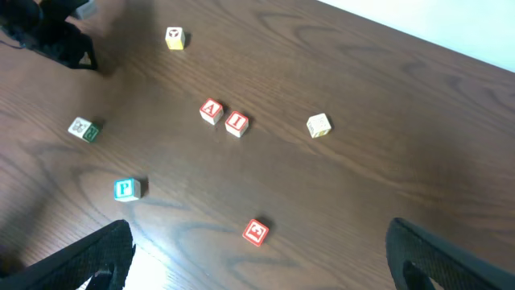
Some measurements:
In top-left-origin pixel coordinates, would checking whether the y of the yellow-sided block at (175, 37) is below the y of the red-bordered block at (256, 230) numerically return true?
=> Yes.
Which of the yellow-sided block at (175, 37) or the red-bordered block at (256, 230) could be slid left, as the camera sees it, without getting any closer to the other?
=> The yellow-sided block.
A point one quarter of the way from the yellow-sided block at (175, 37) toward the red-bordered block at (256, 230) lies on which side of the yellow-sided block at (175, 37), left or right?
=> Right.
